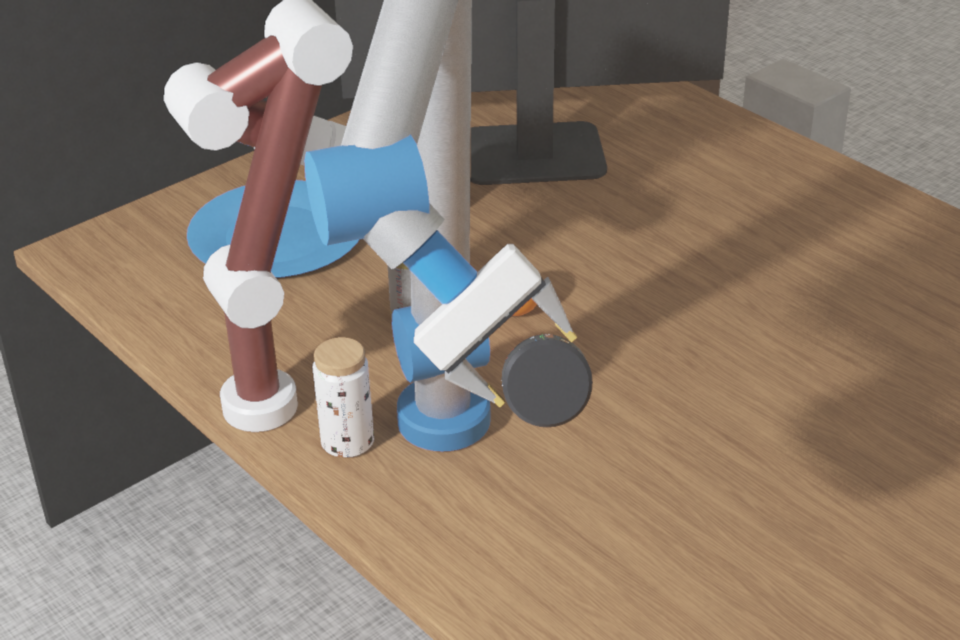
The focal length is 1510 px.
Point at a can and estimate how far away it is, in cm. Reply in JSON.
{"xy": [547, 380], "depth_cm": 141.7}
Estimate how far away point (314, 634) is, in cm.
246.6
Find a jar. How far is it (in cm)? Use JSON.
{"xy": [343, 397], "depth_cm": 177.5}
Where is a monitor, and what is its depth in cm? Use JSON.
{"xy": [561, 58], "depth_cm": 230.2}
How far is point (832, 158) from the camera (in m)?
2.380
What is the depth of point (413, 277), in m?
1.725
